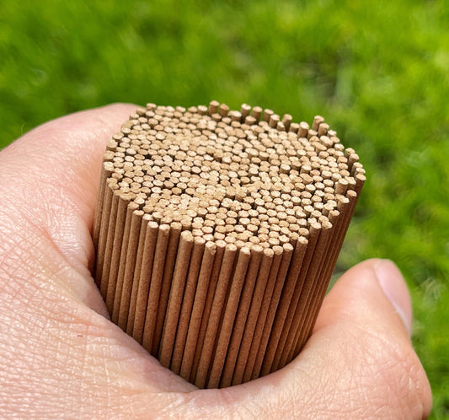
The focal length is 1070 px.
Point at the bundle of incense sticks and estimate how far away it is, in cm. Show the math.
Location: (220, 235)
Opposite edges: (187, 379), (255, 106)
Apparent size = √((255 − 187)² + (379 − 106)²) = 281 px
Actual size ≈ 4.7 cm
Depth = focal length × actual size ÷ apparent size = 1070 × 4.7 ÷ 281 = 17.9 cm
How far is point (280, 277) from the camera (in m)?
0.173
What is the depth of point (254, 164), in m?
0.187
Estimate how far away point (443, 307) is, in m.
0.251
